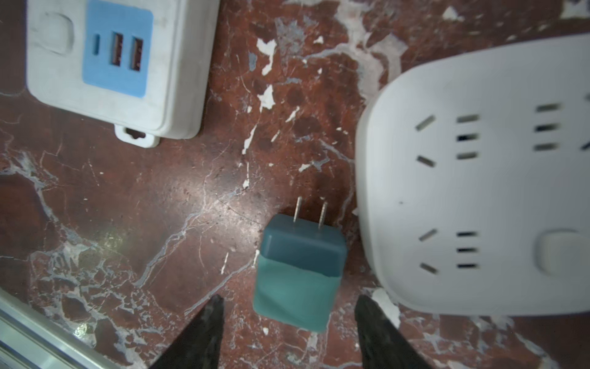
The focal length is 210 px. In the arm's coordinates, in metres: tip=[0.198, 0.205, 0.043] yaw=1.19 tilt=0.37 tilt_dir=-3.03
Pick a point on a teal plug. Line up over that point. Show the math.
Teal plug: pixel (300, 271)
Spot straight below the gripper: (288, 292)
Offset right in the image: about 0.006 m
Offset up in the image: about 0.011 m
Image right, in the arm's axes = (cos(yaw), sin(yaw)) = (cos(1.19), sin(1.19)) = (0.372, 0.928)
Image up, in the arm's axes = (-sin(yaw), cos(yaw)) = (-0.928, 0.372)
Move = offset right * image right + offset up * image up = 0.006 * (0.372, 0.928) + 0.011 * (-0.928, 0.372) = (-0.008, 0.010) m
Goal = tip + move = (0.198, 0.205) + (-0.008, 0.010) = (0.190, 0.215) m
Length of the move = sqrt((-0.008)^2 + 0.010^2) = 0.013 m
Lined up already (within 0.02 m)? 0.013 < 0.02, so yes
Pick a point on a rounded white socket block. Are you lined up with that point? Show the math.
Rounded white socket block: pixel (478, 191)
Spot straight below the gripper: (288, 292)
Offset right in the image: about 0.075 m
Offset up in the image: about 0.050 m
Image right, in the arm's axes = (cos(yaw), sin(yaw)) = (cos(1.19), sin(1.19)) = (0.372, 0.928)
Image up, in the arm's axes = (-sin(yaw), cos(yaw)) = (-0.928, 0.372)
Move = offset right * image right + offset up * image up = 0.075 * (0.372, 0.928) + 0.050 * (-0.928, 0.372) = (-0.019, 0.088) m
Goal = tip + move = (0.198, 0.205) + (-0.019, 0.088) = (0.179, 0.293) m
Length of the move = sqrt((-0.019)^2 + 0.088^2) = 0.090 m
Lined up (within 0.02 m)? 0.090 >= 0.02, so no
